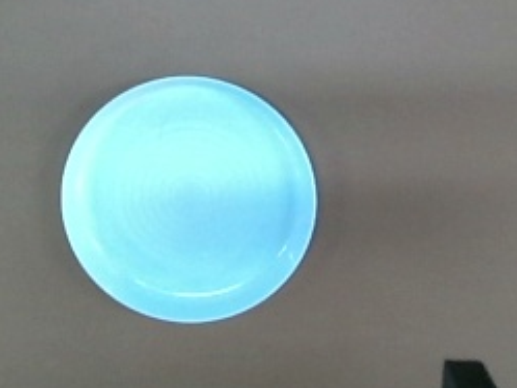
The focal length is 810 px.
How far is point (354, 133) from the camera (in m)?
0.601
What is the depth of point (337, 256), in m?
0.613
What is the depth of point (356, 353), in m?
0.622
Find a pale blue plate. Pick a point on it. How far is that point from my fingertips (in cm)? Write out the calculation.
Where the fingertips would meet: pixel (213, 380), depth ≈ 16.4 cm
Pale blue plate: pixel (189, 183), depth ≈ 60.1 cm
Forward = object depth - fingertip depth = 60.1 - 16.4 = 43.7 cm
Right of the fingertips ≈ -4.7 cm
Down from the fingertips ≈ 1.1 cm
Total distance = sqrt(forward^2 + right^2 + down^2) = sqrt(43.7^2 + (-4.7)^2 + 1.1^2) = 44.0 cm
